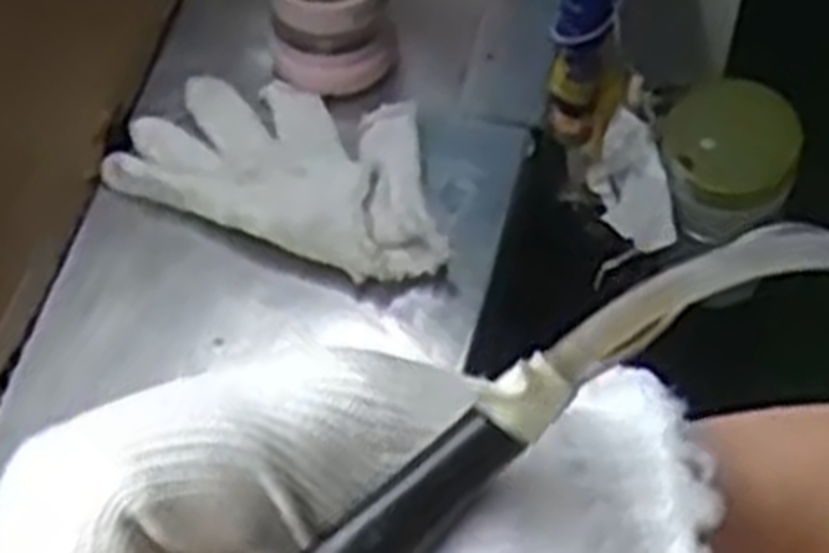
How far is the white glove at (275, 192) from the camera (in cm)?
75.1
